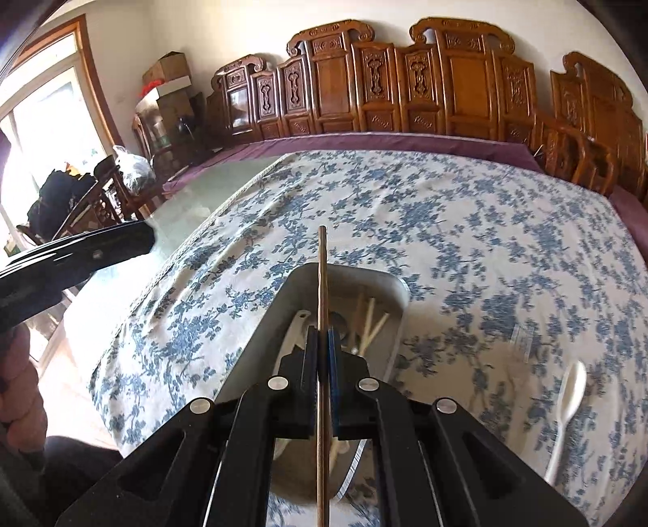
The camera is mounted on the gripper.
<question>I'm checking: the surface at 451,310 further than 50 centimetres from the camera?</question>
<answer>no</answer>
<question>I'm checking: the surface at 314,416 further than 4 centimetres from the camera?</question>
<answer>yes</answer>
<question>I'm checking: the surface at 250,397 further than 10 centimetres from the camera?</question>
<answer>no</answer>
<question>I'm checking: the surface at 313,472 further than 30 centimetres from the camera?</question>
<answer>no</answer>
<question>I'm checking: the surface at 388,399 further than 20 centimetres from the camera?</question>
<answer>no</answer>
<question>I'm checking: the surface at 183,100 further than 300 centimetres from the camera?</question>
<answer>no</answer>
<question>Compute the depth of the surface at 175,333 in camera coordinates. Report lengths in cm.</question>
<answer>30.2 centimetres, roughly.</answer>
